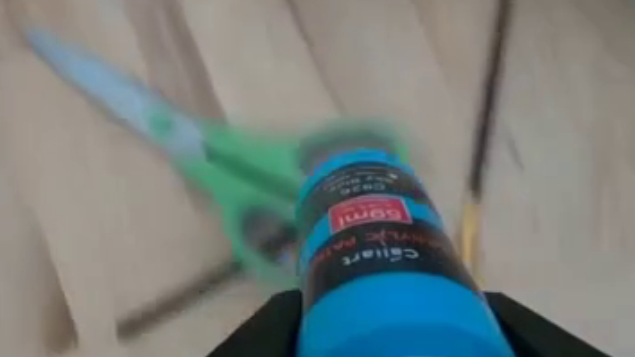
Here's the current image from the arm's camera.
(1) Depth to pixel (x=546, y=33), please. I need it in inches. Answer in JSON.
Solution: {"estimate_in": 9.8}
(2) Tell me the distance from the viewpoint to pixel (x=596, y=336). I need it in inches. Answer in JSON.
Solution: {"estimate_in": 8.9}
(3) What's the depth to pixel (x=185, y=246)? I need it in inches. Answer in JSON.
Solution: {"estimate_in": 9.8}
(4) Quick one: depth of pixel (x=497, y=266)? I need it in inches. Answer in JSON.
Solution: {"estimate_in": 9.2}
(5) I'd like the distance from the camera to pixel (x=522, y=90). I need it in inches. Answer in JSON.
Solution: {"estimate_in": 9.7}
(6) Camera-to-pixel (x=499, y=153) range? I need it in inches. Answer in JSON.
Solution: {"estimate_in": 9.5}
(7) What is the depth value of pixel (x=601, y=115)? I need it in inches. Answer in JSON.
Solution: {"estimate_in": 9.5}
